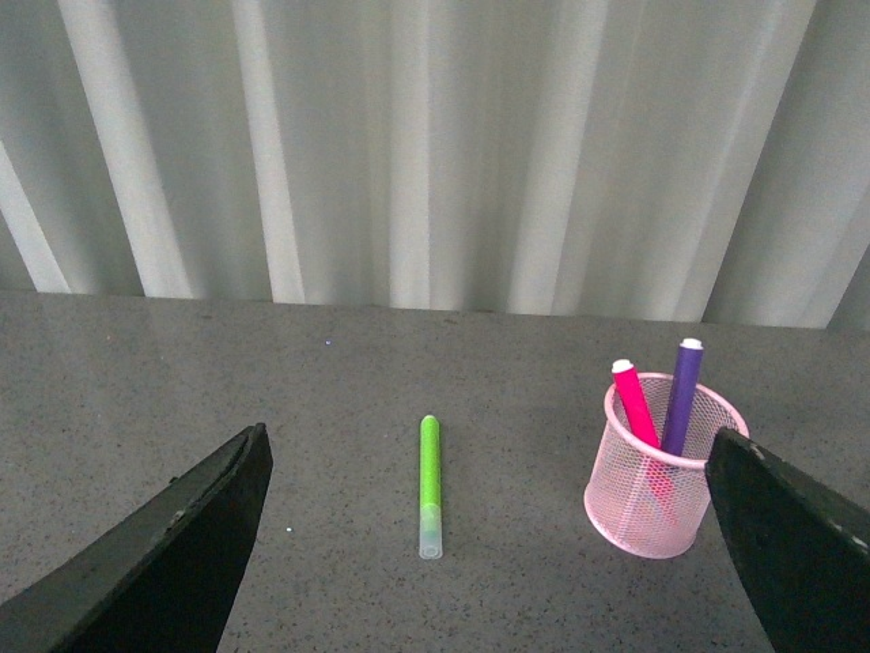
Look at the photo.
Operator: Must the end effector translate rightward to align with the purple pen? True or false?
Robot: true
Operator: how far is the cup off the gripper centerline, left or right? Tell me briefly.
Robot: From here, 0.130 m right.
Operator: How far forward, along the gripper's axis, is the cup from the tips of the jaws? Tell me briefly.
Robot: 0.174 m along the approach axis.
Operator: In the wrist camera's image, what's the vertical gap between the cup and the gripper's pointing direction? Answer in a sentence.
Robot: It's 0.197 m down.
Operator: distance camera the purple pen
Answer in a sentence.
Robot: It's 0.325 m away.
